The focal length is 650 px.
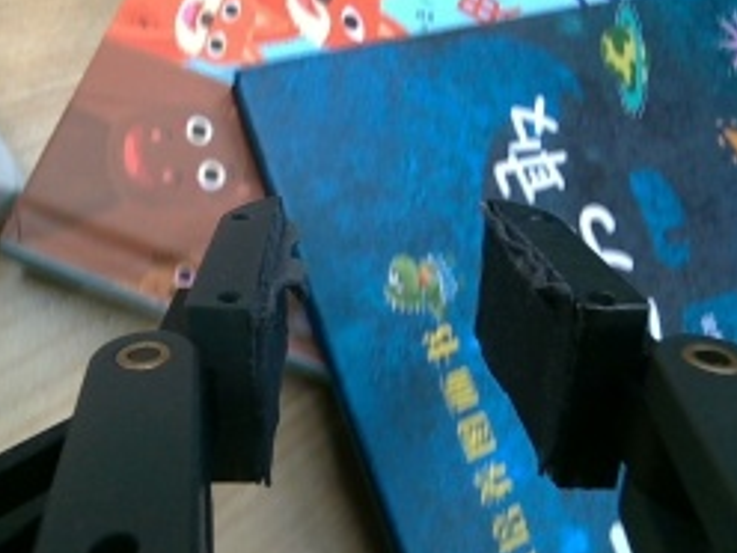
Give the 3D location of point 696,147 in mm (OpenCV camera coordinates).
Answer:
(84, -33, 169)

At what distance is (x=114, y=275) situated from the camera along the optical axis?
117mm

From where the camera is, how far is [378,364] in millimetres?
115

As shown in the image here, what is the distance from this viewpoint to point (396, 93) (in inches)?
5.28

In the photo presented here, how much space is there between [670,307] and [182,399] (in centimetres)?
12.4

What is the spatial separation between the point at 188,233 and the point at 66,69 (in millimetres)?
55

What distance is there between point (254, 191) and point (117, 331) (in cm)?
4.3

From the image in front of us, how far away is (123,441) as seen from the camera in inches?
2.26

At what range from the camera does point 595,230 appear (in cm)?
14.8

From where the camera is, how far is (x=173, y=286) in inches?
4.77

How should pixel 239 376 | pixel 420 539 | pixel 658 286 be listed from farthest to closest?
pixel 658 286 > pixel 420 539 > pixel 239 376

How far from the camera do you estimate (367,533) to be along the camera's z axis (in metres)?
0.146

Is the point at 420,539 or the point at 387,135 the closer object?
the point at 420,539

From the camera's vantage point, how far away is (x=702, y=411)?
0.065m

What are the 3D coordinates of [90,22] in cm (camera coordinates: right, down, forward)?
(-6.6, -6.0, 14.5)

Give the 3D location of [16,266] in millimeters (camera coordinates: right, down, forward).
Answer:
(-74, -2, 130)

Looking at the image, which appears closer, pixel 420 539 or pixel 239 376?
pixel 239 376

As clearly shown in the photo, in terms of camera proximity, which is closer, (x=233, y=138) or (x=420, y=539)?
(x=420, y=539)

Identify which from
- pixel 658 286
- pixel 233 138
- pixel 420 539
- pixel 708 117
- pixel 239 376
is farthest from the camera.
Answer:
pixel 708 117

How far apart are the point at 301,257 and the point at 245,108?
3.7cm

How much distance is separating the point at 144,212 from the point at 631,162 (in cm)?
11.4

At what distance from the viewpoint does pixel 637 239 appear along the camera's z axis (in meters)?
0.152

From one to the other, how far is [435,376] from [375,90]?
0.192 feet
